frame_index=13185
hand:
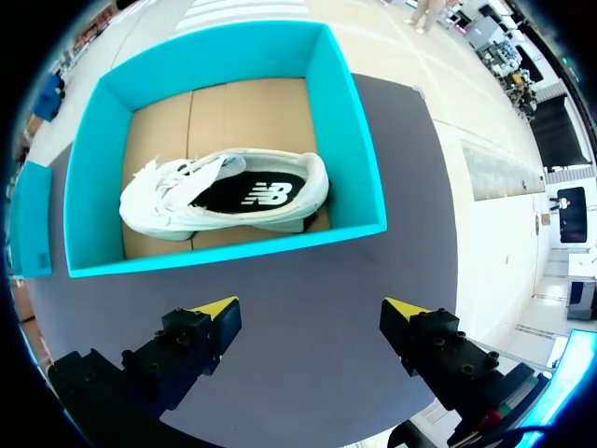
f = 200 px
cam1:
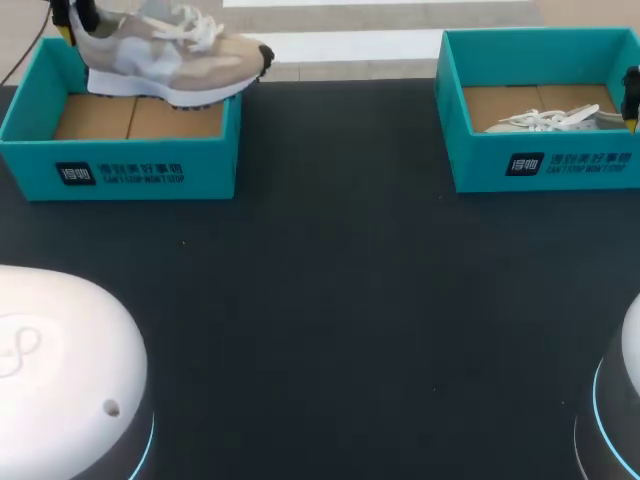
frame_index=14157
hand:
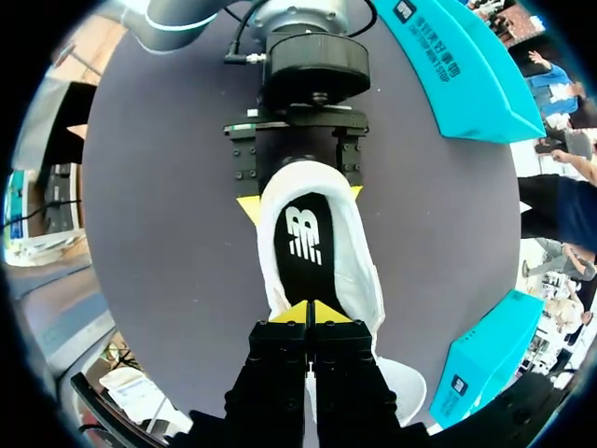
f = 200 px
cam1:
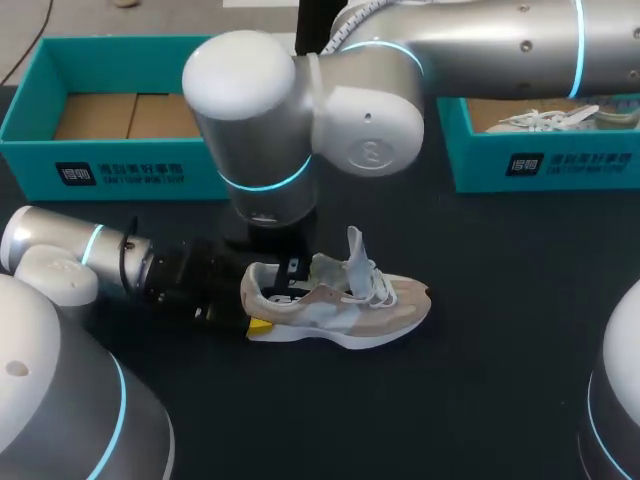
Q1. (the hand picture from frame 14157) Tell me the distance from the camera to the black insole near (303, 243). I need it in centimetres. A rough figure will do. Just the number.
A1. 19

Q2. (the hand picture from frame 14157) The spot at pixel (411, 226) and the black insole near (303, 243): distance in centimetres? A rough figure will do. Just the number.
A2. 16

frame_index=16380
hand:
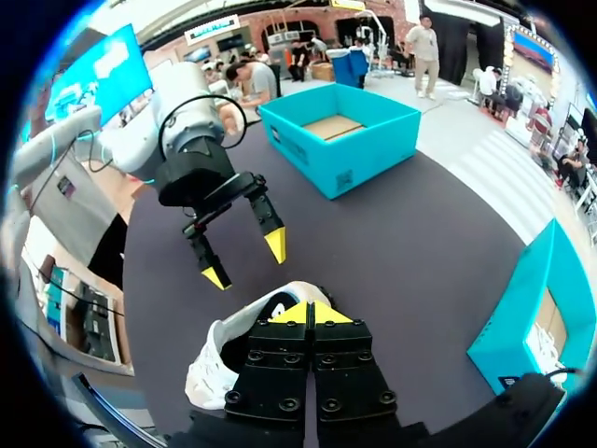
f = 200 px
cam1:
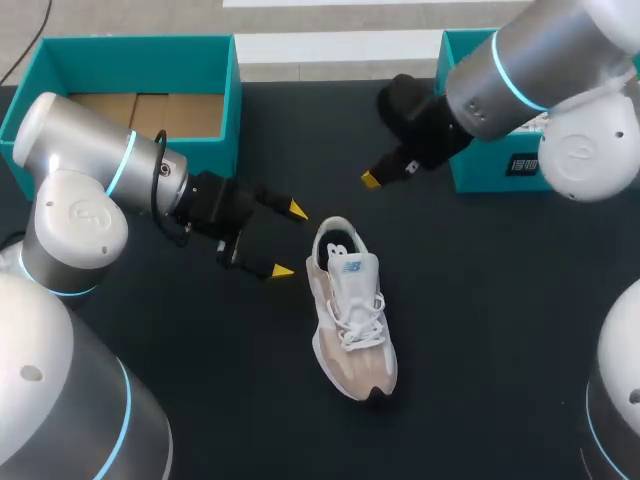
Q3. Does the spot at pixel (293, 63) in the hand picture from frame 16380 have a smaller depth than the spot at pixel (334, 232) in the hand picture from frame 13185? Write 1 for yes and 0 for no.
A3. 0

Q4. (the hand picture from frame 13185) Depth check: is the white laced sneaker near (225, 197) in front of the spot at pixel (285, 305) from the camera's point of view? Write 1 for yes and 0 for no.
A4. 1

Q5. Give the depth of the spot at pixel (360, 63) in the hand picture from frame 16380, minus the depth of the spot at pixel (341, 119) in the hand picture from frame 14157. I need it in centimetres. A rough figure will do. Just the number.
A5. 221

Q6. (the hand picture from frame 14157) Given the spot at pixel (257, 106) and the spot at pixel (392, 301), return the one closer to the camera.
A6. spot at pixel (257, 106)

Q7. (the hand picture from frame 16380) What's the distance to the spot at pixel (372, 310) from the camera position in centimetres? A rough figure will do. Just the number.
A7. 28

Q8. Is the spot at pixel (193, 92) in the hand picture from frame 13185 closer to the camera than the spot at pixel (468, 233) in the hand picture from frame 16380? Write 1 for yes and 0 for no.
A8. 1

